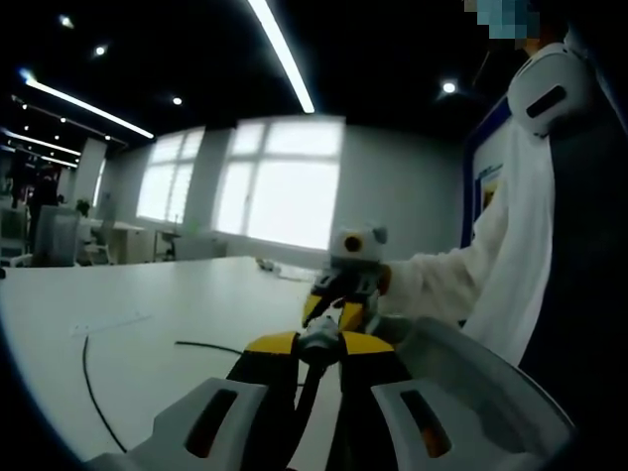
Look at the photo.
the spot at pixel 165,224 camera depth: 9 ft
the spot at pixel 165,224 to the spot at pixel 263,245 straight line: 6 ft
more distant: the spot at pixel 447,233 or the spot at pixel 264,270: the spot at pixel 447,233
